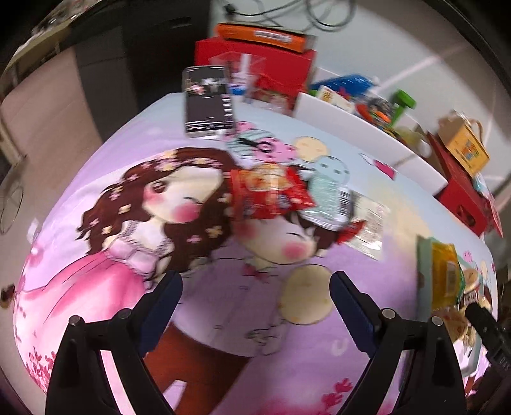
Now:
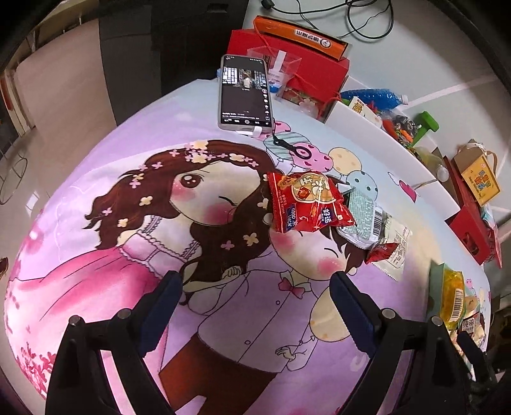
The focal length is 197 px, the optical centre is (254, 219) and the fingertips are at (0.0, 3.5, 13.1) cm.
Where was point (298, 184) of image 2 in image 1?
[251, 175]
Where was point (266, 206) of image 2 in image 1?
[230, 200]
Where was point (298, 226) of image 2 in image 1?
[255, 214]
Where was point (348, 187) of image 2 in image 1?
[312, 172]
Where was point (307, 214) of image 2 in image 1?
[262, 202]
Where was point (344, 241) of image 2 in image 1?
[310, 225]
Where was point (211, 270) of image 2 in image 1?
[181, 262]
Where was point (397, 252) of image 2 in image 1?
[372, 229]
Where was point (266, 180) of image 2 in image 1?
[228, 177]
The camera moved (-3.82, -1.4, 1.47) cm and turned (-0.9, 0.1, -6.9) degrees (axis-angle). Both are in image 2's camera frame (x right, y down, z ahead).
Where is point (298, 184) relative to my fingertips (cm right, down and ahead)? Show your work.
Match in image 1: (251, 175)
Lens distortion: small
With the camera's turn undone = (251, 175) rotated by (0.9, -0.1, 6.9) degrees = (256, 172)
Parallax in x = 256 − 298 = -42 px
Pixels from centre = 256 − 254 = 2 px
Depth = (focal length × move right − pixels from centre × move ahead) / parallax = (197 × (-3.82) − 2 × 1.47) / (-42) = (-752.54 − 2.94) / (-42) = -755.48 / (-42) = 18.0 cm
Right of the camera = (x − centre x) × depth / focal length = (298 − 254) × 18.0 / 197 = 4.0 cm
Down from the camera = (y − centre y) × depth / focal length = (184 − 219) × 18.0 / 197 = -3.2 cm
From the fingertips = (right, down, depth) − fingertips = (4.0, -3.2, 18.0) − (0.0, 3.5, 13.1) = (4.0, -6.7, 4.9) cm
Between the fingers? no
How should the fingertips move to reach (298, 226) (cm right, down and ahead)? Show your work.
Match in image 1: (255, 214)
Lens distortion: small
With the camera's turn undone = (255, 214) rotated by (0.9, -0.1, 6.9) degrees = (255, 211)
Parallax in x = 255 − 298 = -43 px
Pixels from centre = 255 − 254 = 1 px
Depth = (focal length × move right − pixels from centre × move ahead) / parallax = (197 × (-3.82) − 1 × 1.47) / (-43) = (-752.54 − 1.47) / (-43) = -754.01 / (-43) = 17.5 cm
Right of the camera = (x − centre x) × depth / focal length = (298 − 254) × 17.5 / 197 = 3.9 cm
Down from the camera = (y − centre y) × depth / focal length = (226 − 219) × 17.5 / 197 = 0.6 cm
From the fingertips = (right, down, depth) − fingertips = (3.9, 0.6, 17.5) − (0.0, 3.5, 13.1) = (3.9, -2.9, 4.4) cm
Between the fingers? no
